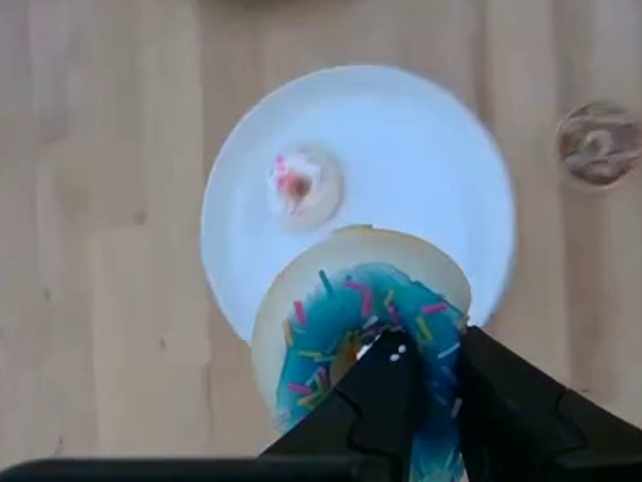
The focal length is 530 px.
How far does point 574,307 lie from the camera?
30.2 centimetres

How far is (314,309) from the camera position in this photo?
10.5cm

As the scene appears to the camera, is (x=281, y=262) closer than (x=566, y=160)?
No

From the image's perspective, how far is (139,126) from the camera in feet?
1.290

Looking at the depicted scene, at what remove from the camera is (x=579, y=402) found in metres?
0.067

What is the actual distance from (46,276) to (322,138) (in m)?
0.237

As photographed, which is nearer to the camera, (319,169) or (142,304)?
(319,169)

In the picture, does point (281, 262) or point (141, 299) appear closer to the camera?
point (281, 262)

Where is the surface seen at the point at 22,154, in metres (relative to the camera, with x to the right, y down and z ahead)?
(-0.225, -0.065, 0.424)

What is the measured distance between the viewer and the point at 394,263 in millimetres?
103

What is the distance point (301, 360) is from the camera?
0.345 feet

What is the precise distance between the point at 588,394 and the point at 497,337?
0.063 meters

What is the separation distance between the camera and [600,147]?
28.6cm

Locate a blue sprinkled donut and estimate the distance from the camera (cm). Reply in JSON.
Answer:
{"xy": [360, 301], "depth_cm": 10.3}

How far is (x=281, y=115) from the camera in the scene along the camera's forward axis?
349mm

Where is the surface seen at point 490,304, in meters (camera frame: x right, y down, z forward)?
(0.102, 0.038, 0.307)

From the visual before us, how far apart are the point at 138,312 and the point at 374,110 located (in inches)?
8.66

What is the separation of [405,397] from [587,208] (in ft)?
0.899
